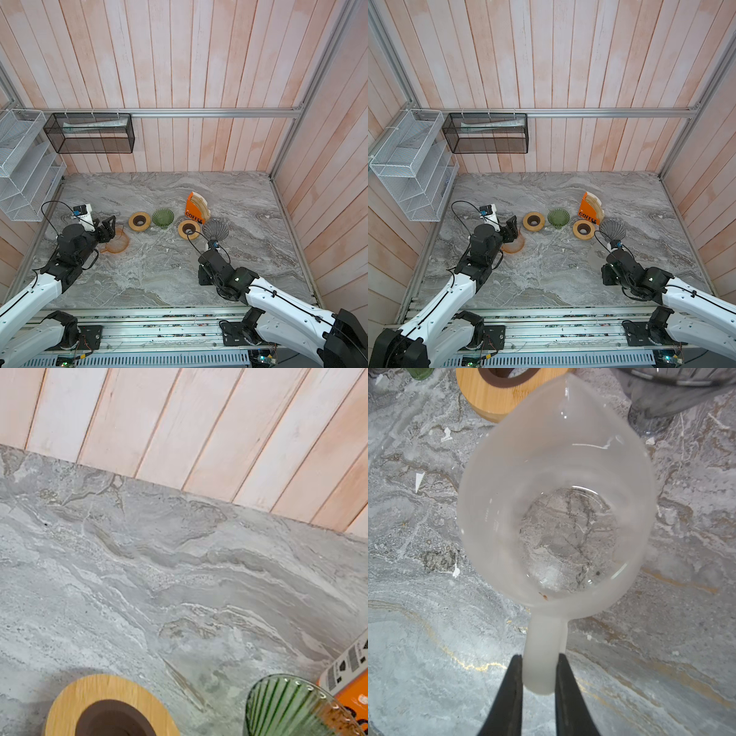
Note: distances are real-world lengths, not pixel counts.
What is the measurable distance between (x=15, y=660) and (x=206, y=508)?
349 mm

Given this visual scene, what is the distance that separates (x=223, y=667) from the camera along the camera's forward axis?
16.96 inches

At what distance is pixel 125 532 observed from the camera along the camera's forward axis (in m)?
0.499

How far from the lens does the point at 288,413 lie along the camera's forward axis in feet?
1.961

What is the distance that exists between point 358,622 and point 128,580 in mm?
300

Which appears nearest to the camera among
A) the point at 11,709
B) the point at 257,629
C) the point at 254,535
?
the point at 11,709

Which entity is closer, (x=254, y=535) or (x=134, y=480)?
(x=134, y=480)

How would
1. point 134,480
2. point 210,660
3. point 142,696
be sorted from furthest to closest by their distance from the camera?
point 134,480, point 210,660, point 142,696

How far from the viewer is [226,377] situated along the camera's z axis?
542 mm

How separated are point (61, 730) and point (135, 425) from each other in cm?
36.0

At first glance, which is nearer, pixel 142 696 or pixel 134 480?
pixel 142 696

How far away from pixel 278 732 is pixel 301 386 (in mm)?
386

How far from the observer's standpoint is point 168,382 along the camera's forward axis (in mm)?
525

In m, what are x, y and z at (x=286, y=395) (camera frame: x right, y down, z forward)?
(0.114, -0.171, 0.581)

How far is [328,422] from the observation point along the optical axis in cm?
62.3

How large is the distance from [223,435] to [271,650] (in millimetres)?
254

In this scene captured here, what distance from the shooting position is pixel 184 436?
0.574 metres

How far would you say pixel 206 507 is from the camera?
61.7 cm

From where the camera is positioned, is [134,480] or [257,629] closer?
[257,629]

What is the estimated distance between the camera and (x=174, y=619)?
443mm

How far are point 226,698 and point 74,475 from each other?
11.34 inches

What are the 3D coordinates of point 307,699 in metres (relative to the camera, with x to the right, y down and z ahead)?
(0.083, 0.099, 0.344)

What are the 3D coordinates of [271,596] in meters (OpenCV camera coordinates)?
(0.092, 0.049, 0.545)
